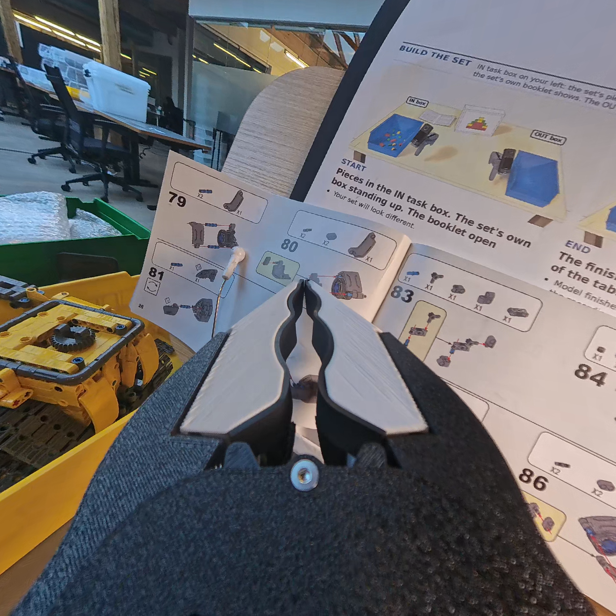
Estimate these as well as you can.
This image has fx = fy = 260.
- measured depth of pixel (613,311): 5.0in.
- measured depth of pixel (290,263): 6.5in.
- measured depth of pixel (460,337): 5.5in.
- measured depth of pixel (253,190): 7.2in.
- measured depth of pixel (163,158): 181.3in.
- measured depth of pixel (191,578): 1.6in.
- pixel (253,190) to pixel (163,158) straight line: 224.8in.
